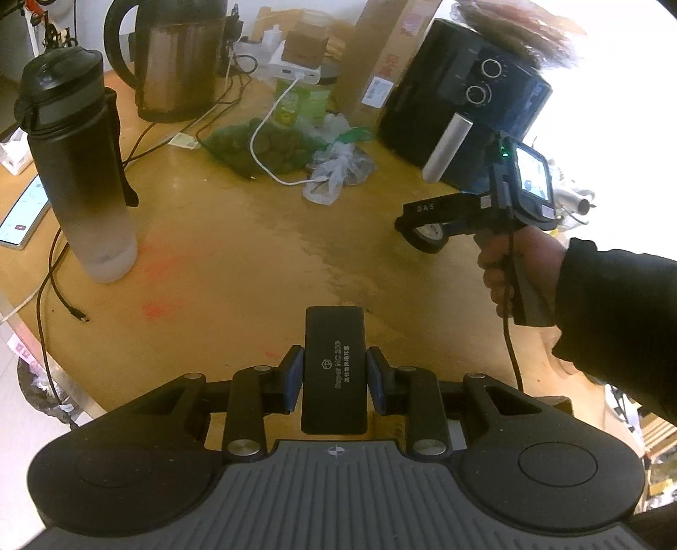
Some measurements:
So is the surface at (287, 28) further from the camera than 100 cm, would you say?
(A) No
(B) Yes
(A)
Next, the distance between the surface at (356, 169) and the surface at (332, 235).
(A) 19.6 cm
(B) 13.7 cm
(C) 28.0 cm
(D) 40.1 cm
(B)
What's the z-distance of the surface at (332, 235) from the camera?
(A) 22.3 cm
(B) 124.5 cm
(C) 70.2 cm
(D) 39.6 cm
(D)
